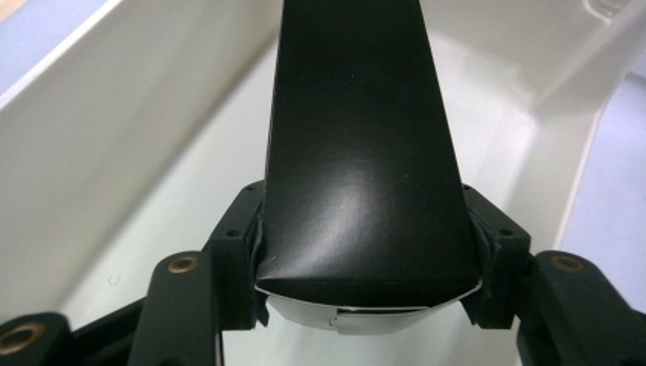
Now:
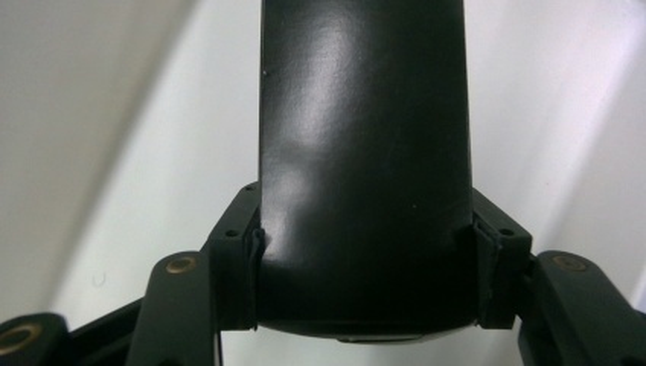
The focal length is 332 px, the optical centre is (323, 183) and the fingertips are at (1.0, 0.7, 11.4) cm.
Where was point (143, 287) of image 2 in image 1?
[146, 287]
